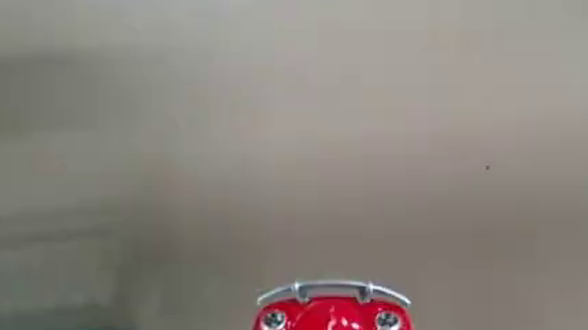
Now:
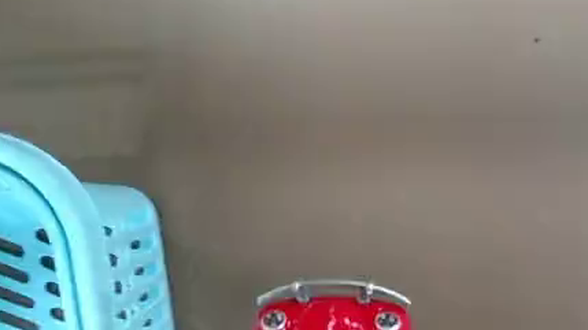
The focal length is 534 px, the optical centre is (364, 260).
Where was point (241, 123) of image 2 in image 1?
[210, 265]
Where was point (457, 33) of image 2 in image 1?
[410, 167]
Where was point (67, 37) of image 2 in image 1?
[30, 198]
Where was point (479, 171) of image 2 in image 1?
[440, 291]
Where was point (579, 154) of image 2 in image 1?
[533, 268]
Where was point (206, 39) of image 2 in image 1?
[167, 189]
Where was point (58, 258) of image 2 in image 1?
out of view
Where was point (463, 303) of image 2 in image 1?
out of view
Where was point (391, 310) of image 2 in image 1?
on the gripper
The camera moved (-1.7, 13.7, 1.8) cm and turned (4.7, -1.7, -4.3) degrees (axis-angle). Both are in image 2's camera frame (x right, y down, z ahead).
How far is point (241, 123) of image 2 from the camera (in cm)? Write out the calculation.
Same point in image 1: (210, 265)
Lens distortion: small
With the camera's turn undone = (210, 265) rotated by (-4.7, 1.7, 4.3) degrees = (225, 298)
Shift in y = 298 − 123 = 175 px
Pixels from centre = 298 − 260 = 38 px
Depth = (focal length × move down − pixels from centre × move ahead) / shift = (534 × 13.7 − 38 × 1.8) / 175 = (7315.8 − 68.4) / 175 = 7247.4 / 175 = 41.4 cm
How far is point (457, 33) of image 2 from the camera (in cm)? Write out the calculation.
Same point in image 1: (410, 167)
Lens distortion: small
With the camera's turn undone = (410, 167) rotated by (-4.7, 1.7, 4.3) degrees = (431, 216)
Shift in y = 216 − 33 = 183 px
Pixels from centre = 216 − 260 = -44 px
Depth = (focal length × move down − pixels from centre × move ahead) / shift = (534 × 13.7 − (-44) × 1.8) / 183 = (7315.8 − (-79.2)) / 183 = 7395 / 183 = 40.4 cm
